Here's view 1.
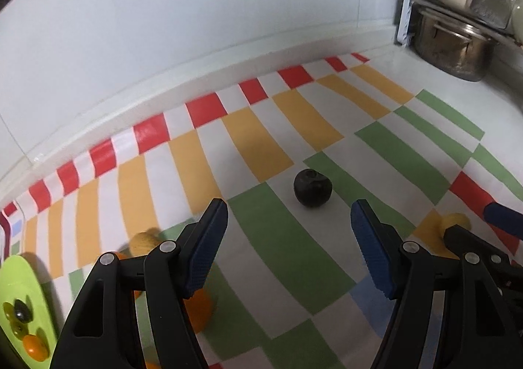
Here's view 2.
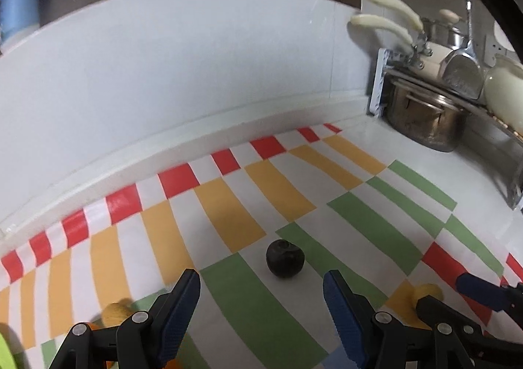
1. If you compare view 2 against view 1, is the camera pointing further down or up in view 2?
up
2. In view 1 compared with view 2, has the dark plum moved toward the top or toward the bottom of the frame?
toward the top
